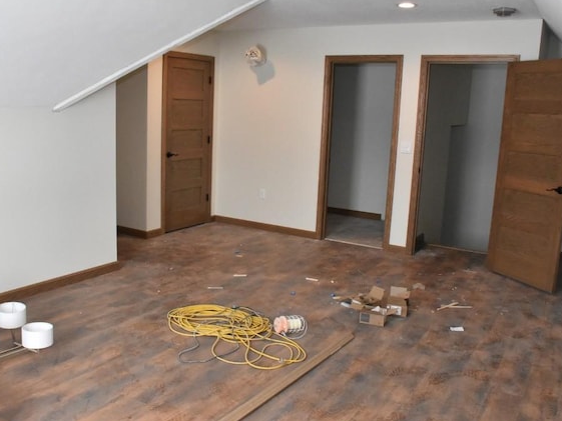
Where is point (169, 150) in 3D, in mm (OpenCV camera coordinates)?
(-1218, -658, 6601)

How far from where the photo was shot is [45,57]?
151 inches

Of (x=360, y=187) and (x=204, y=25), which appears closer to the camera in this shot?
(x=204, y=25)

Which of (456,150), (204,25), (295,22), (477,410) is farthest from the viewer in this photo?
(456,150)

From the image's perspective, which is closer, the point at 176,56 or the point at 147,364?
the point at 147,364

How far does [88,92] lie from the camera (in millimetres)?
4589

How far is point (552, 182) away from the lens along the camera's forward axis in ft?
16.4

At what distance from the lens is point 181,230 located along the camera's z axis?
270 inches

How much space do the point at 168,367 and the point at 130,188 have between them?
335 cm

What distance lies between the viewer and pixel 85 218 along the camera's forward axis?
4.91 metres

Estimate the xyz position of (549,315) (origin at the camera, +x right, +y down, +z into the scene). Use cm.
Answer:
(205, 80, 461)

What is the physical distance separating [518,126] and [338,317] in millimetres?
2448

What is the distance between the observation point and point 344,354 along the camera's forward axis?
3769 millimetres

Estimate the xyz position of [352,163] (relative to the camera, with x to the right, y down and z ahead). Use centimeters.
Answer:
(98, -65, 829)

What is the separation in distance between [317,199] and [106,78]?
9.43 feet

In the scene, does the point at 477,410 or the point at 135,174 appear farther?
the point at 135,174

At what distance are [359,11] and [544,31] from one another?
172cm

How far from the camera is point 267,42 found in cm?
676

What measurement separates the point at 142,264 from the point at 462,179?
14.7 ft

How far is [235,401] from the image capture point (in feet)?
10.3

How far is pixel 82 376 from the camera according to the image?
3321 millimetres

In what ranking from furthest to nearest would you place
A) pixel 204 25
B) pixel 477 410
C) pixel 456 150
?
pixel 456 150
pixel 204 25
pixel 477 410

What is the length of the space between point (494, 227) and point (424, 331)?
1843 millimetres
